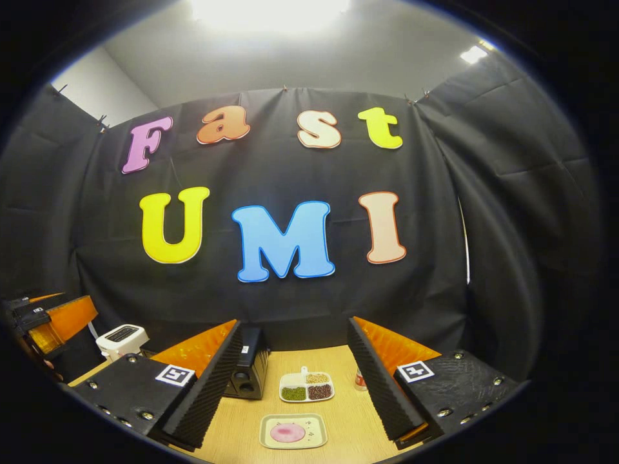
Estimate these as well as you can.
From the camera's point of view, is the point at column 135, row 156 more than 20 centimeters away? Answer yes or no. Yes.
From the camera's point of view, is the point at column 117, row 197 more than 31 centimeters away? Answer yes or no. Yes.
From the camera's point of view, is the point at column 222, row 170 more than 100 centimeters away? Answer yes or no. No.
